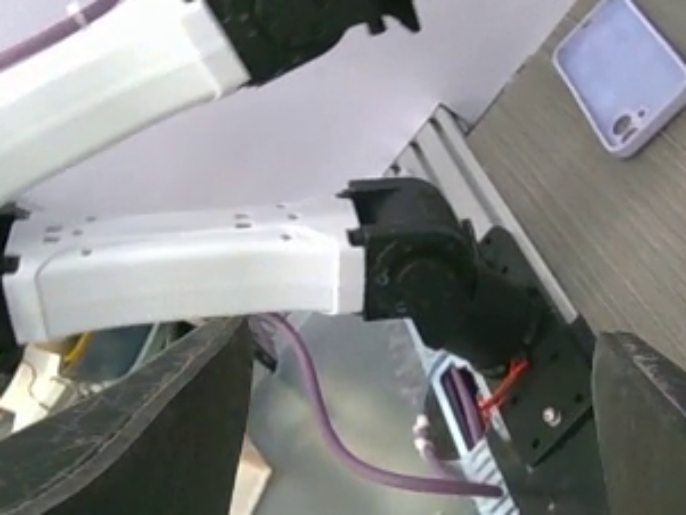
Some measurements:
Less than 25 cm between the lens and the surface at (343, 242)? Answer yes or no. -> No.
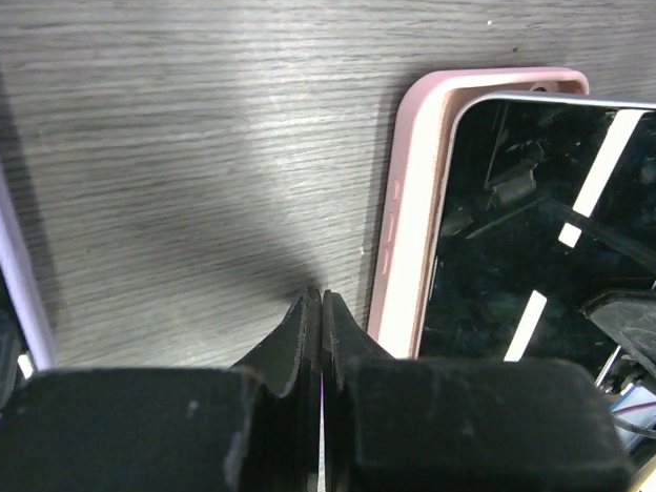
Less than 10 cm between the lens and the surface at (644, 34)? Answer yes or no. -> No.
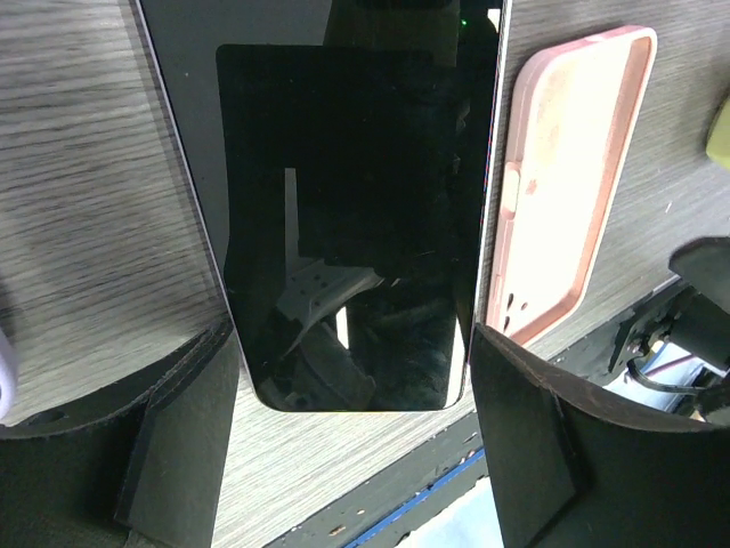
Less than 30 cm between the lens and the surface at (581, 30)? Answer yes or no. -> Yes.
